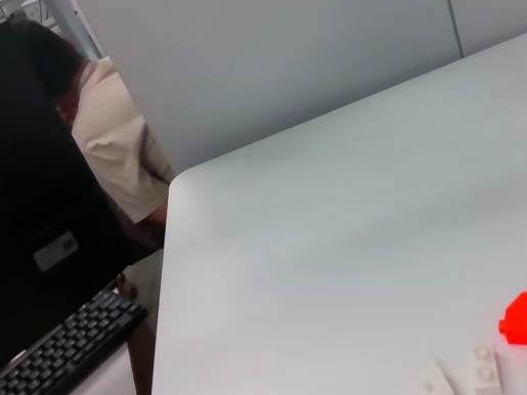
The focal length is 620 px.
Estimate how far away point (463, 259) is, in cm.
46.3
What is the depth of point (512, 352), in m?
0.39
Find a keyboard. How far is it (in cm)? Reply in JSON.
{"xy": [71, 344], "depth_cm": 82.4}
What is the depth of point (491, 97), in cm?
64.0
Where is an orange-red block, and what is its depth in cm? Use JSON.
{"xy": [522, 316], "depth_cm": 38.6}
